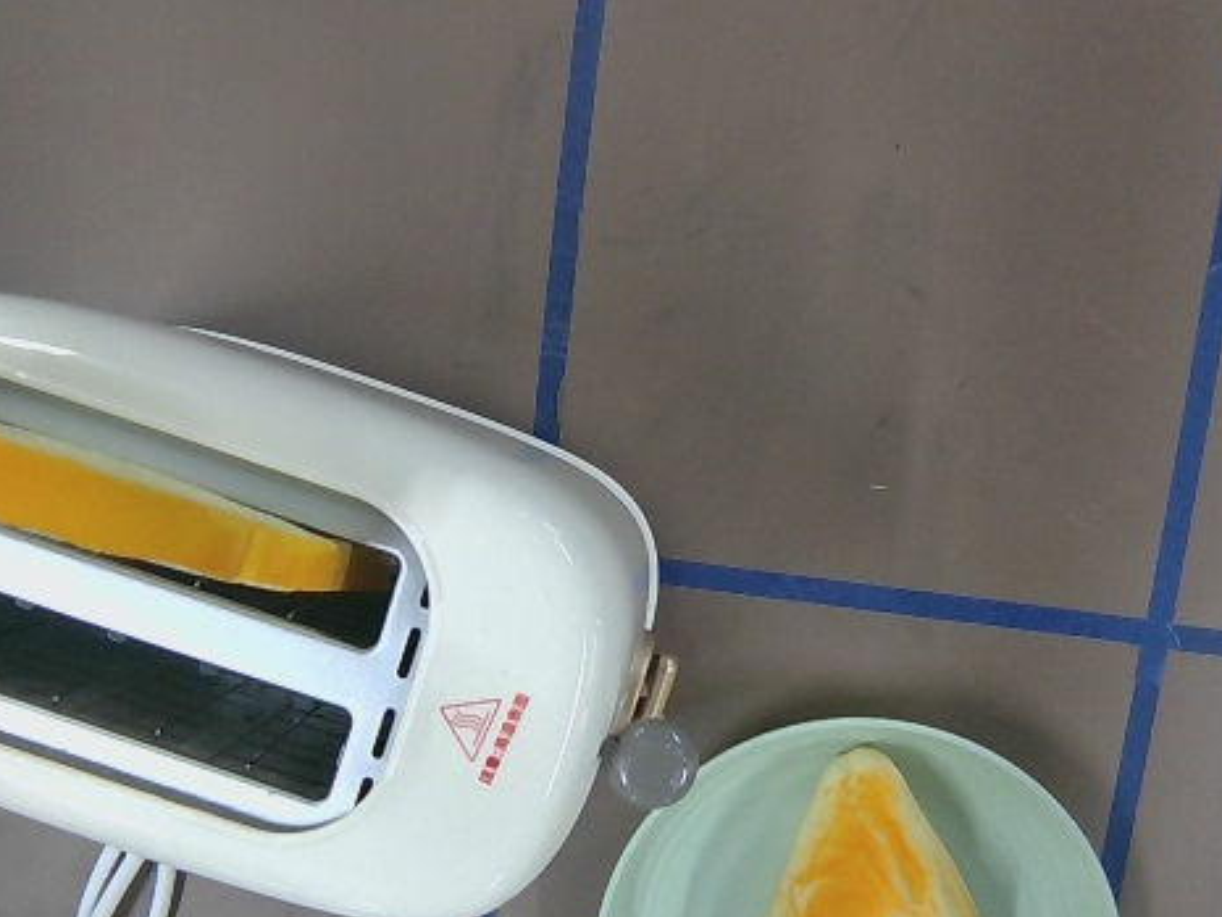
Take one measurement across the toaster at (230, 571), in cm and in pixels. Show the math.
True span ≈ 13.5 cm
Opposite edges: (138, 851), (302, 358)
Apparent span = √((302 - 138)² + (851 - 358)²) = 520 px
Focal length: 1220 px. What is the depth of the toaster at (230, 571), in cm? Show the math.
Distance from the camera = focal length · true span / apparent span = 1220 · 13.5 / 520 = 31.7 cm
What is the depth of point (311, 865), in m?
0.312
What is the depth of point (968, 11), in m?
0.433
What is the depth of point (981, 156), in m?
0.440
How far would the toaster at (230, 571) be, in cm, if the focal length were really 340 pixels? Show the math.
Distance from the camera = focal length · true span / apparent span = 340 · 13.5 / 520 = 8.8 cm
